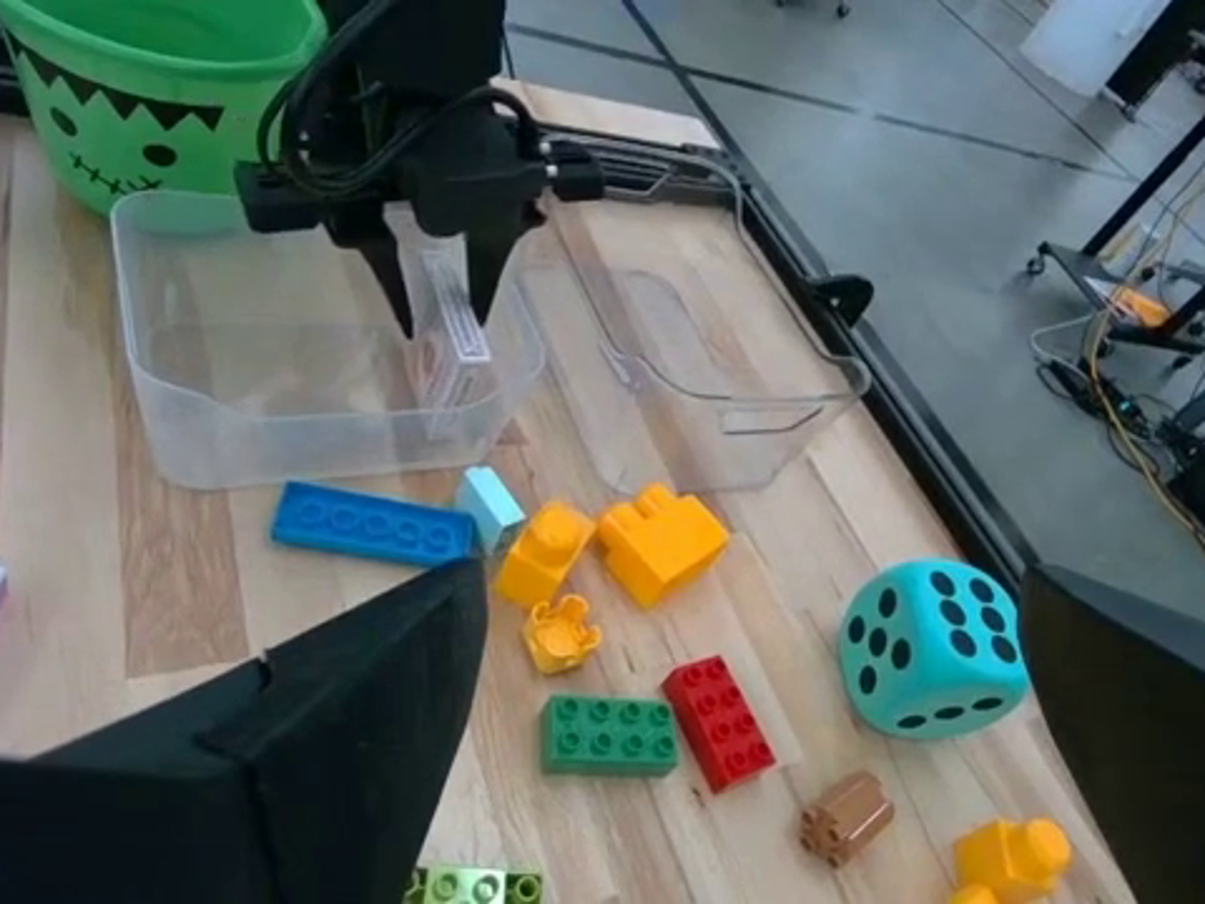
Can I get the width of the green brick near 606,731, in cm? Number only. 3
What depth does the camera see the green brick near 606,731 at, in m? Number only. 0.39
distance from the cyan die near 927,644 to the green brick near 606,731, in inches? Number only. 7
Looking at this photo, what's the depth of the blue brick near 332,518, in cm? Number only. 42
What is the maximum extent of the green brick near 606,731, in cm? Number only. 7
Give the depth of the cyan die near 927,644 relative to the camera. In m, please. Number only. 0.45
